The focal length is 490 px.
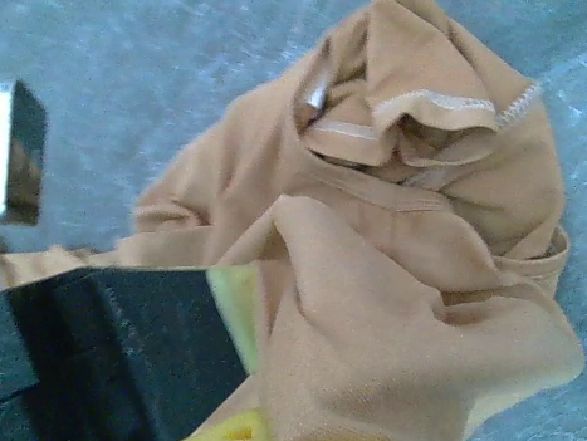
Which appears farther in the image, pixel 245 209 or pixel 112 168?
pixel 112 168

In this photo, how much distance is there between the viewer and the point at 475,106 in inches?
7.74

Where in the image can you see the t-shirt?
(415,264)

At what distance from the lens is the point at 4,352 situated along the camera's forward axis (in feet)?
0.377

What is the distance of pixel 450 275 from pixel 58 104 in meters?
0.309

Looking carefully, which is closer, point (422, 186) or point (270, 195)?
point (422, 186)

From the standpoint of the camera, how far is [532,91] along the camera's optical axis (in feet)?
0.683

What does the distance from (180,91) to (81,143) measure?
0.309ft

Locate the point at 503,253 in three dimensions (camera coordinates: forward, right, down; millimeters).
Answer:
(221, 94, 15)

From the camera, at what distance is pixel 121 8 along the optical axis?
340 mm

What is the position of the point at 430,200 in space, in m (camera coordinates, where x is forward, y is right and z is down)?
(0.227, 0.062, -0.009)

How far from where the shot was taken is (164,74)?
0.323m

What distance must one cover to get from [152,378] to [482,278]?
13.9 cm

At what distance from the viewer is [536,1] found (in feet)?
0.755

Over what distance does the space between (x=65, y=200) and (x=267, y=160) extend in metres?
0.190

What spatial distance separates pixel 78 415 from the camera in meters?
0.134

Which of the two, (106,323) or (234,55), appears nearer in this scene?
(106,323)

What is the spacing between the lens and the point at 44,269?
35.0 cm
